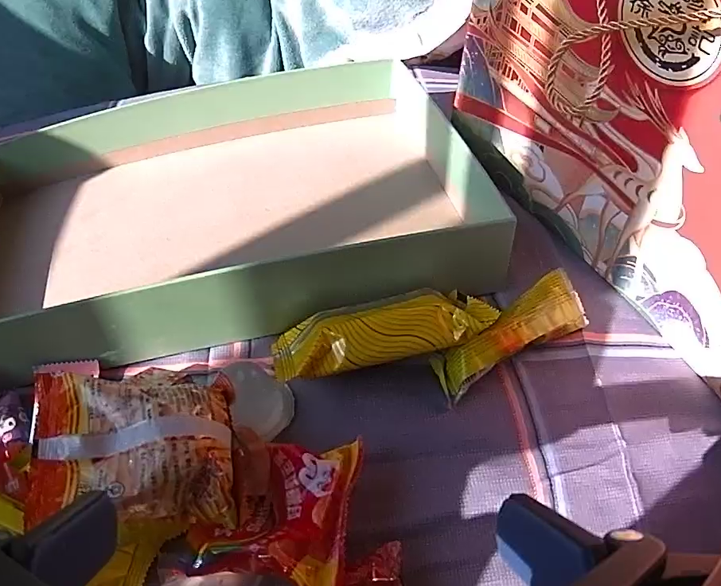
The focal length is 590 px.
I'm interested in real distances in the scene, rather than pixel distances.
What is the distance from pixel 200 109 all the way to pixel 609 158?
32.7 cm

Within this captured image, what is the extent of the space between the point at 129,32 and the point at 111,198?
34.5 centimetres

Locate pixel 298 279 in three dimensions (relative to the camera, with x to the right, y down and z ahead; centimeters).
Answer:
(-3.4, -0.8, 32.0)

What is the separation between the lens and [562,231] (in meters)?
0.406

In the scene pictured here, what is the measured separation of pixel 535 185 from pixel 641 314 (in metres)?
0.119

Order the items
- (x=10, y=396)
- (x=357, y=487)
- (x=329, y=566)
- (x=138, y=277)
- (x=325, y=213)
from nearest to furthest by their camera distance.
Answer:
1. (x=329, y=566)
2. (x=357, y=487)
3. (x=10, y=396)
4. (x=138, y=277)
5. (x=325, y=213)

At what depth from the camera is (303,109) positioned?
1.631ft

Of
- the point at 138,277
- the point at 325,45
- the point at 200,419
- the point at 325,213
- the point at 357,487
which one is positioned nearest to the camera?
the point at 200,419

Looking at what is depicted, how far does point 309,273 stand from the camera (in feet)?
1.047

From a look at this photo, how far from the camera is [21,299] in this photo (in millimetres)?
375

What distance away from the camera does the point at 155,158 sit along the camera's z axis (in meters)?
0.489

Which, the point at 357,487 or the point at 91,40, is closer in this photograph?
the point at 357,487

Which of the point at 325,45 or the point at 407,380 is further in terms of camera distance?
the point at 325,45

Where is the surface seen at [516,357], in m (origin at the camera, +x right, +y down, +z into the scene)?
(0.091, 0.036, 0.331)

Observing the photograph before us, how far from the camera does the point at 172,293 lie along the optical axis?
0.305 m

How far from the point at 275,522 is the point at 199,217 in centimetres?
25.5

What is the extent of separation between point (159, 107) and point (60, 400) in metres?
0.305

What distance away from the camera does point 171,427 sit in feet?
0.760

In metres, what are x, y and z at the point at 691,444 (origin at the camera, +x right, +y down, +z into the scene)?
(0.192, 0.081, 0.293)

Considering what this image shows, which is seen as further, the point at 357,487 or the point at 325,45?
the point at 325,45

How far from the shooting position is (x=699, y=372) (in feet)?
1.076

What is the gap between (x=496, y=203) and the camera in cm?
34.1

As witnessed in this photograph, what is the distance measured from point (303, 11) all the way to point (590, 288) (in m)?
0.428
